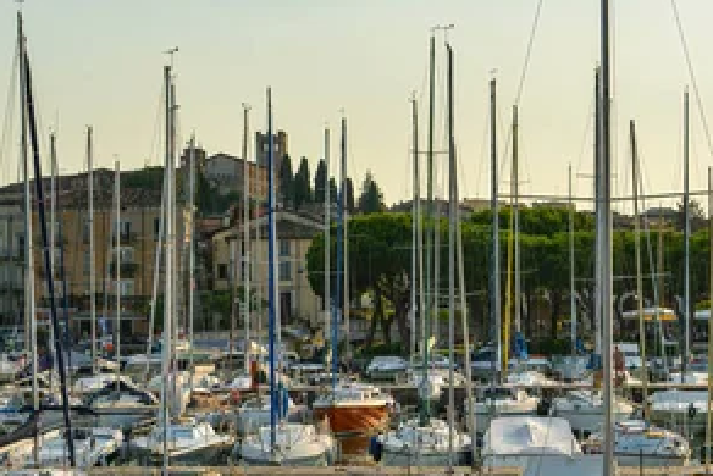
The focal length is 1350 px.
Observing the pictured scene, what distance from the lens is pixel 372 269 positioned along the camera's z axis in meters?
75.9

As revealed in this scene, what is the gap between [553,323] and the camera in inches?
3057

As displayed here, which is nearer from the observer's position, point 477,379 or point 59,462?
point 59,462

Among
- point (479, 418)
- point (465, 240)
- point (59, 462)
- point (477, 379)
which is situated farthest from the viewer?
point (465, 240)

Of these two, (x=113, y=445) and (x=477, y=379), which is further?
(x=477, y=379)

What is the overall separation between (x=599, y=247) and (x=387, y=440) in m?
20.9

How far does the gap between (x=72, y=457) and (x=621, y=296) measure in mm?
48727

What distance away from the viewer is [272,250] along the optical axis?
127 ft

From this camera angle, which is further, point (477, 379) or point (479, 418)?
point (477, 379)

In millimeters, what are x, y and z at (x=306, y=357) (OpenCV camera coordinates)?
(-2754, 6588, 74161)

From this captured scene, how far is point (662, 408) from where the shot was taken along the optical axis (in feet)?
145

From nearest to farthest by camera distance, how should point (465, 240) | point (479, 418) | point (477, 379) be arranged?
point (479, 418)
point (477, 379)
point (465, 240)

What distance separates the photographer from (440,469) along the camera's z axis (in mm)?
28853

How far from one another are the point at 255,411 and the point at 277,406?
4.34m

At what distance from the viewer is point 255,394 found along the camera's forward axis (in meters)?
46.2

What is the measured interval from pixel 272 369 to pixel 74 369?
1131 inches

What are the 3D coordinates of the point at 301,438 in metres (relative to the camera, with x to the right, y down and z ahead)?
(-1.46, 5.32, 35.66)

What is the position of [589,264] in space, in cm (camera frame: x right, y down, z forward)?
(1214, 142, 7050)

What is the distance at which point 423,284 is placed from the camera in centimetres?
3662

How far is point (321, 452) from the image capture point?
35.4 m

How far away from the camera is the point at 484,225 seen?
7785 centimetres

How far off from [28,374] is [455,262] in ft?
78.0

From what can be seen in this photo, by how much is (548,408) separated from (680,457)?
669 inches
